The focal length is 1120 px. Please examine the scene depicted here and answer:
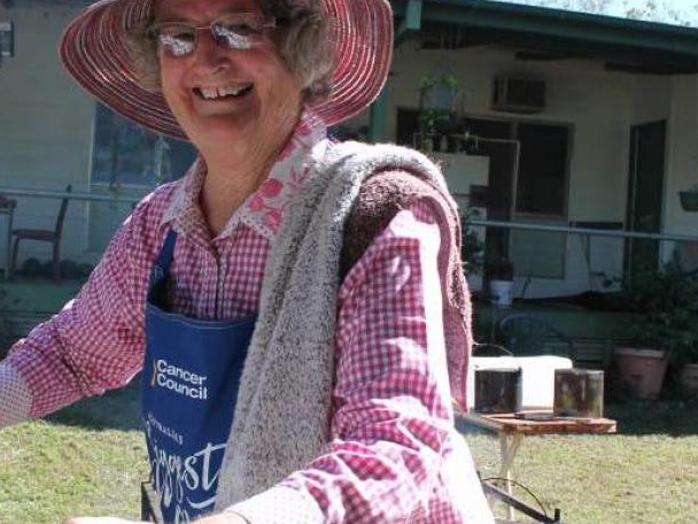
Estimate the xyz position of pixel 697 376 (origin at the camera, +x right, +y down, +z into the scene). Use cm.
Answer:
(317, 104, 1034)

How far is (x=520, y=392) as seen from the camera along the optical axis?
490 centimetres

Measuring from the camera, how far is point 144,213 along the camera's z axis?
188cm

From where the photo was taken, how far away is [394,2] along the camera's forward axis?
950 centimetres

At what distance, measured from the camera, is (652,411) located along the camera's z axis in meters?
9.57

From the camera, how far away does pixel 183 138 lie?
2105 mm

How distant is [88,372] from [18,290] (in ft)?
24.7

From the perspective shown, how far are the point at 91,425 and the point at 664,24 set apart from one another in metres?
6.56

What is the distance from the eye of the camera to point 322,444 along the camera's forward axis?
1.34 m

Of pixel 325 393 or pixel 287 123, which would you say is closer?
pixel 325 393

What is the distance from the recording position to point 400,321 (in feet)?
4.21

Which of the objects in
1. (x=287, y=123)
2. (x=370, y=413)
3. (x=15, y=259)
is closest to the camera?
(x=370, y=413)

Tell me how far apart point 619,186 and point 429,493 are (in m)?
12.5

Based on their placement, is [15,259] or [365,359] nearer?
[365,359]

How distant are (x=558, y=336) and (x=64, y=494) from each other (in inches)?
223

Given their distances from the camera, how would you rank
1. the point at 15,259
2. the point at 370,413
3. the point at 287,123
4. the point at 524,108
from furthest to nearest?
the point at 524,108
the point at 15,259
the point at 287,123
the point at 370,413

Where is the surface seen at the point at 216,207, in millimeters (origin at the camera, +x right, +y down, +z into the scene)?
(-203, -83, 1704)

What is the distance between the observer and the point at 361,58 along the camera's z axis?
1849 millimetres

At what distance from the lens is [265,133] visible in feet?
5.31

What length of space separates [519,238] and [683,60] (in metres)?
2.49

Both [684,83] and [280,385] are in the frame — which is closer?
[280,385]

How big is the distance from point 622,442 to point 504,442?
3555 millimetres

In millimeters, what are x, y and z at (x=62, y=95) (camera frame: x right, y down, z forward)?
(-2875, -1665, 11143)
